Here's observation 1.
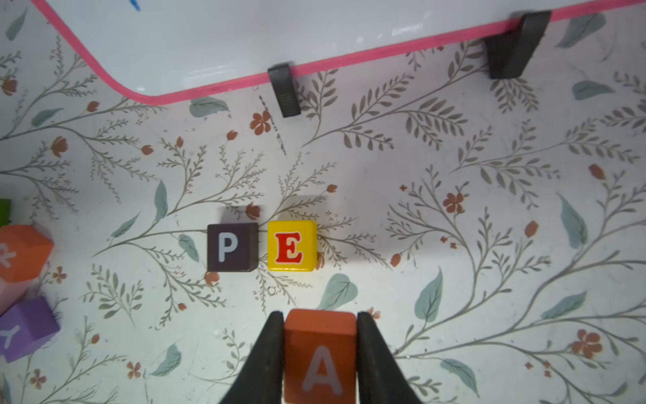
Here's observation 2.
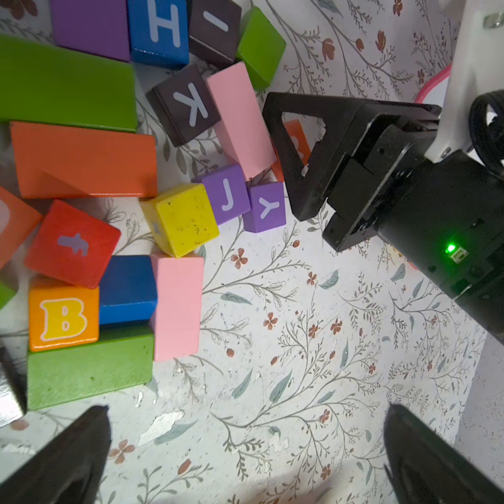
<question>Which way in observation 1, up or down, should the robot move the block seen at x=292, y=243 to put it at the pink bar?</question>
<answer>up</answer>
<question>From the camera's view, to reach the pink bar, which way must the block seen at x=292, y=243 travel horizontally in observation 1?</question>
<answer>right</answer>
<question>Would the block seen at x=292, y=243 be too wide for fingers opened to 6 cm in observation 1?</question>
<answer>No.</answer>
